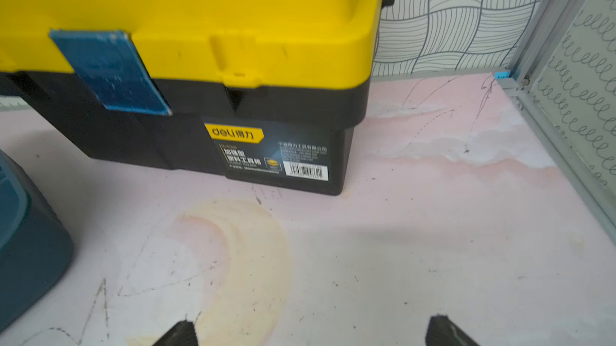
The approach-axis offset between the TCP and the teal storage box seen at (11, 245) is 0.089 metres.
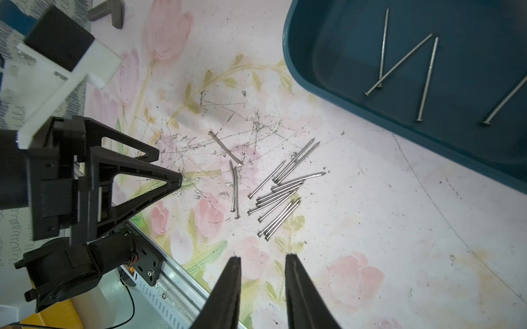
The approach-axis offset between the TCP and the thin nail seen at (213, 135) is 0.215 metres.
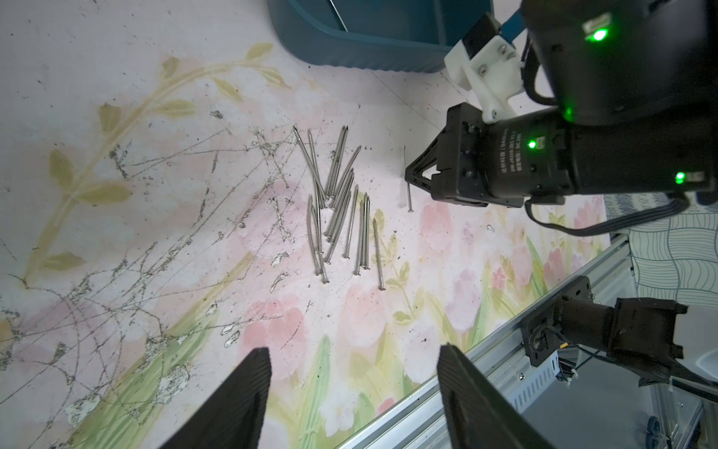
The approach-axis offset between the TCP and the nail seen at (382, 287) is 0.156 metres.
